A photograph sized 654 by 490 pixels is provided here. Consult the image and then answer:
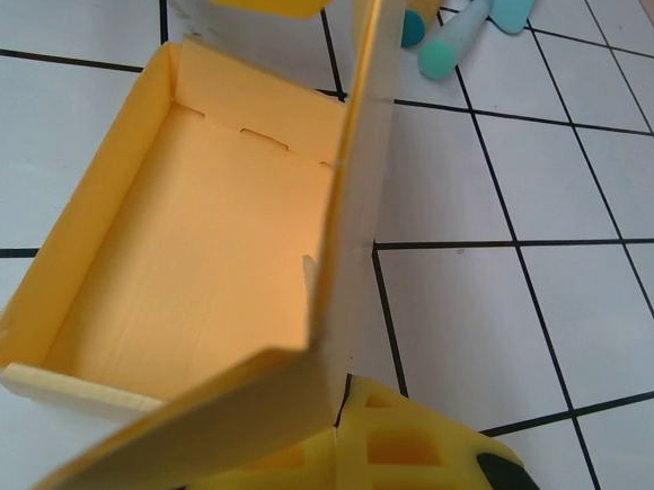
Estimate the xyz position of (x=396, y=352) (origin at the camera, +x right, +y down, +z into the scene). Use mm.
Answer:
(34, 52, 215)

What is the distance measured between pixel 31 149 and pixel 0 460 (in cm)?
12.2

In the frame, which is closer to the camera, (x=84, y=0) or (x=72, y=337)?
(x=72, y=337)

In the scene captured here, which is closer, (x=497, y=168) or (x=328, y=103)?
(x=328, y=103)

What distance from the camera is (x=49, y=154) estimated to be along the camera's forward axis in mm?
192

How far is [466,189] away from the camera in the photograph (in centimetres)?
27.6

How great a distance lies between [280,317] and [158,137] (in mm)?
102

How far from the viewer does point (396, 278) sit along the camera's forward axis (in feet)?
0.761

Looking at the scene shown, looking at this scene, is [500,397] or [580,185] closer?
[500,397]

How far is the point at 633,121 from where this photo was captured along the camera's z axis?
1.255 feet

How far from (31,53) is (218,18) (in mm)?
100

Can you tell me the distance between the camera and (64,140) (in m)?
0.197

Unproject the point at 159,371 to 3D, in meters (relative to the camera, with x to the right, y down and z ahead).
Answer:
(-0.064, 0.049, 0.171)

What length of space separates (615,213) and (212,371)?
303mm

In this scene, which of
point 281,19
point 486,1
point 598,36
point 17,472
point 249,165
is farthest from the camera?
point 598,36

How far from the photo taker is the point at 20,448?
14.9 centimetres

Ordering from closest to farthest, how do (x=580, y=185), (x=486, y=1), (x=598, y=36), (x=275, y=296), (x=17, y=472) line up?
(x=17, y=472), (x=275, y=296), (x=580, y=185), (x=486, y=1), (x=598, y=36)

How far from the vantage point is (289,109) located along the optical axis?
0.212m

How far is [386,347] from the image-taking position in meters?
0.214

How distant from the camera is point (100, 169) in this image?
0.552 feet

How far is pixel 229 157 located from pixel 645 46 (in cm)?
46.5

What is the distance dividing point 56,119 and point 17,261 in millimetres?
69

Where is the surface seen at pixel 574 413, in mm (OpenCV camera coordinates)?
(134, 92, 239)
